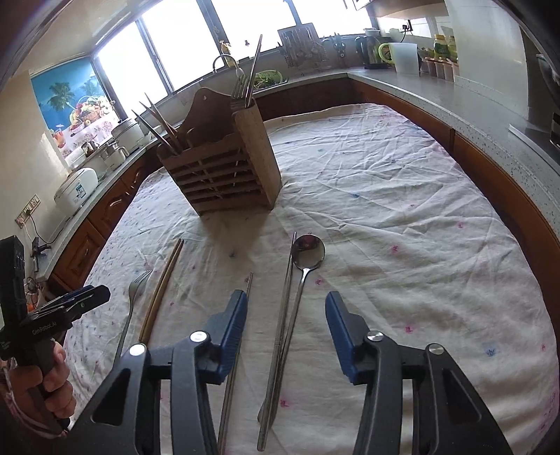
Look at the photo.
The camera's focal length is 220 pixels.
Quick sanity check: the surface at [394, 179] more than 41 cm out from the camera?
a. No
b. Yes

a

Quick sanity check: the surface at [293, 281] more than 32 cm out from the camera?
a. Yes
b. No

b

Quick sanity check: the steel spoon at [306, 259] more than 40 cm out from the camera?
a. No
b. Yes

a

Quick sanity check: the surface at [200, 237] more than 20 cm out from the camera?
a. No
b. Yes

b

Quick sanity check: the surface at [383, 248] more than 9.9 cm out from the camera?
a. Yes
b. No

a

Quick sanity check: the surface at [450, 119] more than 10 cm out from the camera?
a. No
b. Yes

b

